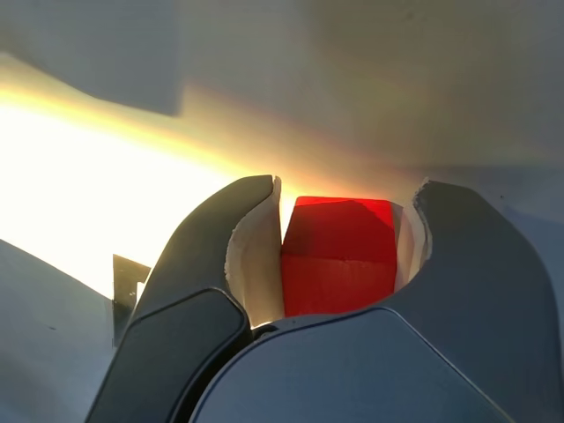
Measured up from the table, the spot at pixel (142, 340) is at 3.8 inches.
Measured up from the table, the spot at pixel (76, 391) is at 0.0 inches.
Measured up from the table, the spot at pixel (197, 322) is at 3.6 inches.
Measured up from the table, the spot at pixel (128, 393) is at 4.1 inches.
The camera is 5.1 inches above the table.
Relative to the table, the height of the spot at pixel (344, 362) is 3.8 inches.
